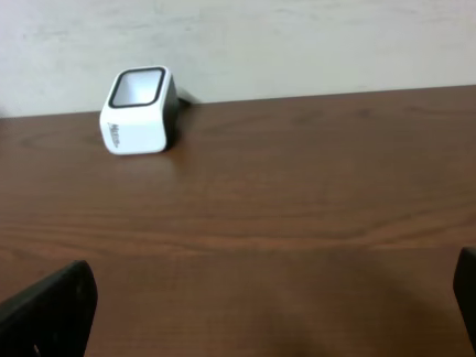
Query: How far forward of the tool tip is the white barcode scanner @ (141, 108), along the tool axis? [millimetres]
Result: 380 mm
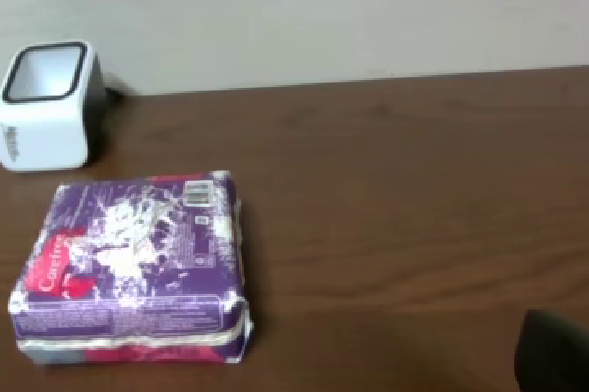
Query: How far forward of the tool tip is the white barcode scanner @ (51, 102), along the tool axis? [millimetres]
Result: 380 mm
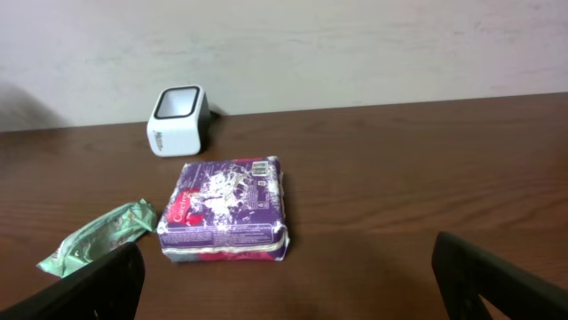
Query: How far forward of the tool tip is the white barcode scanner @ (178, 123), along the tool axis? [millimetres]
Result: 375 mm
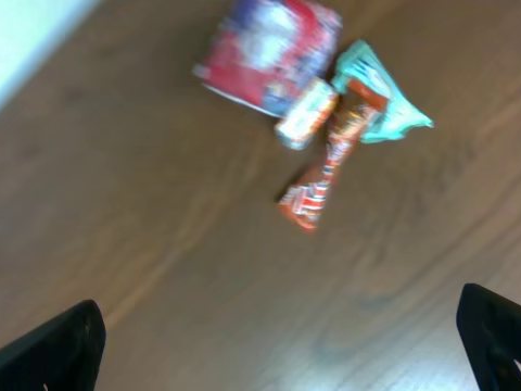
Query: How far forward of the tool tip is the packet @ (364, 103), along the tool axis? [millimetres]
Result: 321 mm
